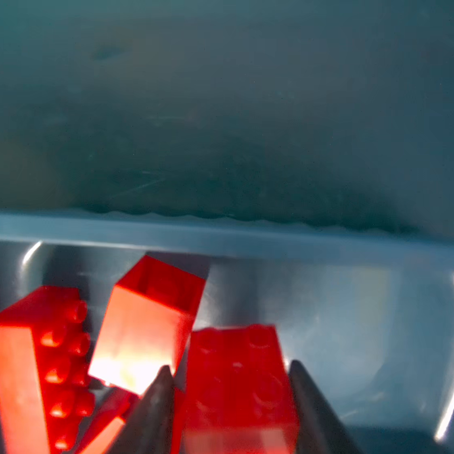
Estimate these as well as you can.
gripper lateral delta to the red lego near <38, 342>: 71 millimeters to the left
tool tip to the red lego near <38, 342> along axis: 14 millimeters
